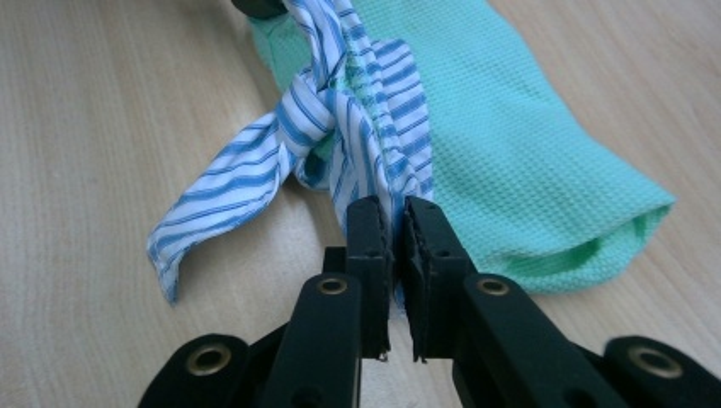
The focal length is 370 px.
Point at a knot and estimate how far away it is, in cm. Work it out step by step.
Position in the image: (306, 121)
Edge pixels: (286, 145), (322, 90)
Apparent span = √((322 − 286)² + (145 − 90)²) = 66 px
Real span ≈ 1.9 cm
Depth = focal length × real span ÷ apparent span = 370 × 1.9 ÷ 66 = 10.7 cm
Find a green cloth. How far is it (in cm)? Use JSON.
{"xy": [555, 209], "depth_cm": 14.9}
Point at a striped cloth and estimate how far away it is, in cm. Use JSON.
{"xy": [344, 133], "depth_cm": 9.3}
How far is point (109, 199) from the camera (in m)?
0.126
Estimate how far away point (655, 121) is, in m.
0.218
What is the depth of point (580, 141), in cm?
16.1
